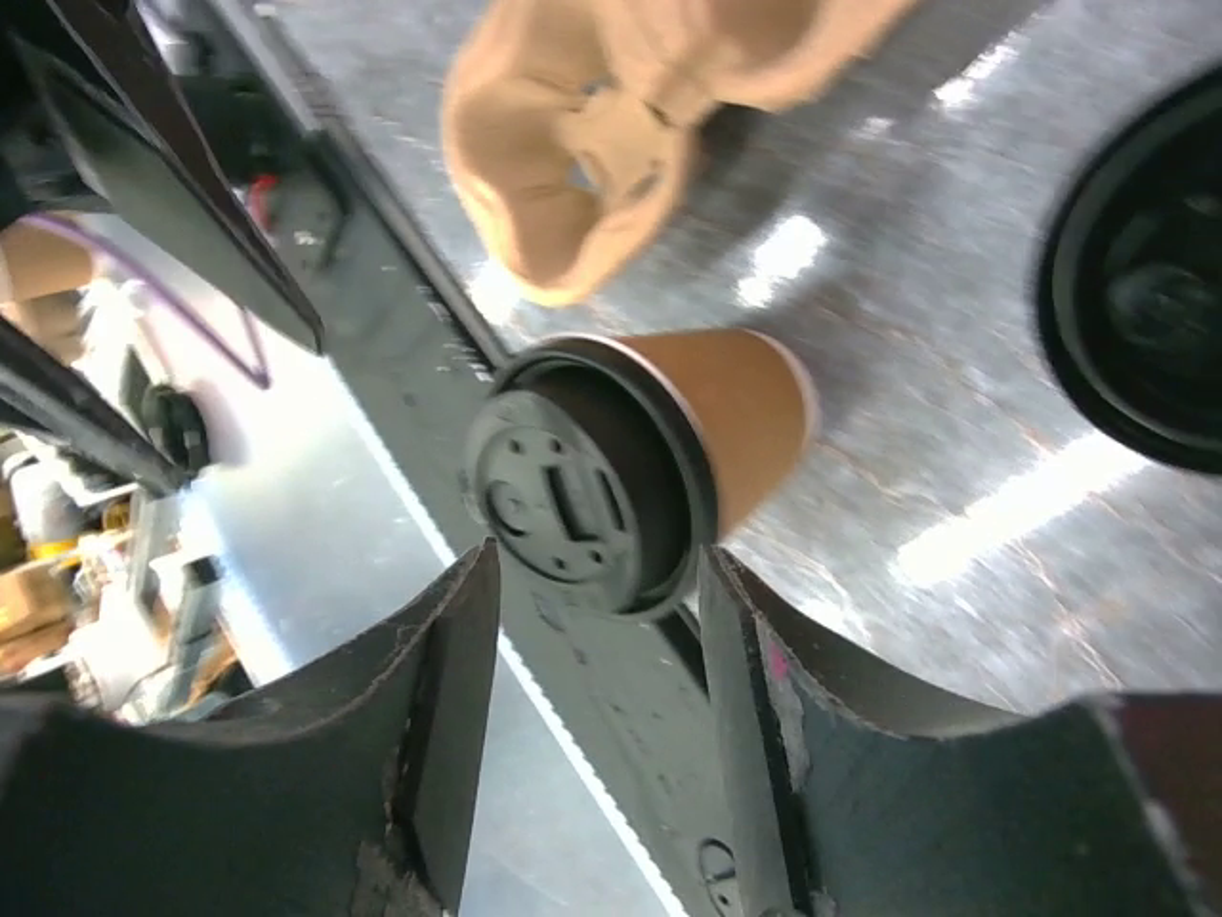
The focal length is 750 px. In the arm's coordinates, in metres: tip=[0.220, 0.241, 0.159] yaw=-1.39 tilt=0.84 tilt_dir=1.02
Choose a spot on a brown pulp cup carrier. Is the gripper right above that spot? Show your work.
Brown pulp cup carrier: pixel (575, 104)
Spot straight below the gripper: (877, 403)
Offset right in the picture ~ -0.130 m
Offset up in the picture ~ 0.102 m
Picture right, in the arm's axes = (cos(yaw), sin(yaw)) = (cos(-1.39), sin(-1.39)) = (0.180, -0.984)
Picture up, in the arm's axes = (-sin(yaw), cos(yaw)) = (0.984, 0.180)
Move = offset right * picture right + offset up * picture up = -0.130 * (0.180, -0.984) + 0.102 * (0.984, 0.180) = (0.077, 0.146) m
Goal = tip + move = (0.220, 0.241) + (0.077, 0.146) = (0.297, 0.387) m
Distance to move = sqrt(0.077**2 + 0.146**2) = 0.165 m
Lined up (within 0.02 m)? 0.165 >= 0.02, so no
